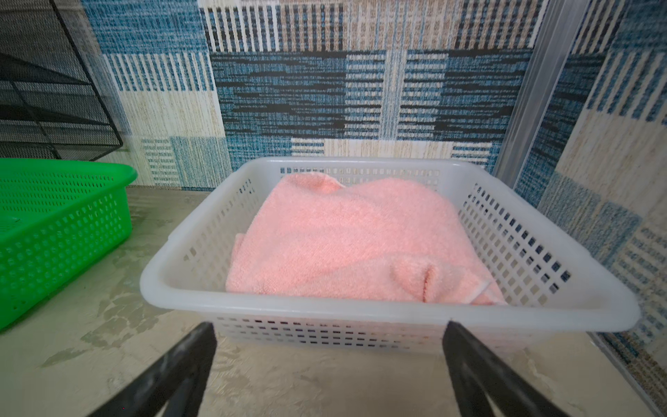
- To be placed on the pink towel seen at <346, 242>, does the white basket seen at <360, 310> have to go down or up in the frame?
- up
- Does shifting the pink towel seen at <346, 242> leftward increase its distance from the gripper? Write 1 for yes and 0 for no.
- 0
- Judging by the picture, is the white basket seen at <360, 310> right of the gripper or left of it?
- right
